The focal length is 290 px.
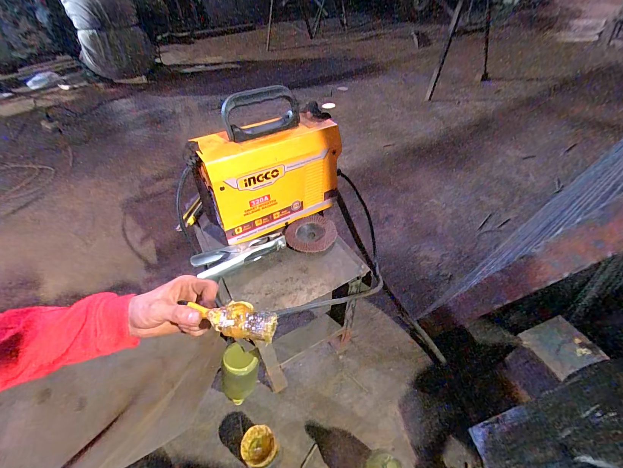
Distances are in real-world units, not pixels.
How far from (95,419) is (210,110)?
1.924m

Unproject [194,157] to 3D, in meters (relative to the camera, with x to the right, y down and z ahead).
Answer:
(-0.188, -0.123, 0.469)

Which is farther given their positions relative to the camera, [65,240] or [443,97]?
[443,97]

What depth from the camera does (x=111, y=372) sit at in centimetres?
37.1

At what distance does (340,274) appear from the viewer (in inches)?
20.13

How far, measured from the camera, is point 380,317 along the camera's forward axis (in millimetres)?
762

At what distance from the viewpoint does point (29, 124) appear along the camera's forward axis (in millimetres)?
1820

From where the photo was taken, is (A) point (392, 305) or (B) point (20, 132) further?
(B) point (20, 132)

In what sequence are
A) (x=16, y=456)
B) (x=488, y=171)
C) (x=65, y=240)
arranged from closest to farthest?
(x=16, y=456) < (x=65, y=240) < (x=488, y=171)

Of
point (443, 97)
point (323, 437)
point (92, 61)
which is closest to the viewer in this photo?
point (323, 437)

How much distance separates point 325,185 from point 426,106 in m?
1.405

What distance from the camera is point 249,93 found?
1.534 feet

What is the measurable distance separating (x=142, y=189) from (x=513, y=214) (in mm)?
1444

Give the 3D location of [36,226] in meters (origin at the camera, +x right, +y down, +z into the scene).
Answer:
(-1.043, -0.030, 1.111)

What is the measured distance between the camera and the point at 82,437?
0.333 m

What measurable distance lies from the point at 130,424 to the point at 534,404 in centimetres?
57.2

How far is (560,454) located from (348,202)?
812 millimetres

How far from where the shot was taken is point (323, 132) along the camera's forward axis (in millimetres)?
527

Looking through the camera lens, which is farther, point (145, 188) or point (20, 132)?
point (20, 132)

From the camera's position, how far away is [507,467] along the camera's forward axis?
428mm

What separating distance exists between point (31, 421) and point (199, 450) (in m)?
0.349

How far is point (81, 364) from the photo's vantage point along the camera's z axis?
35.9 centimetres

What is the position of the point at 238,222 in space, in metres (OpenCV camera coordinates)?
(-0.132, -0.022, 0.530)
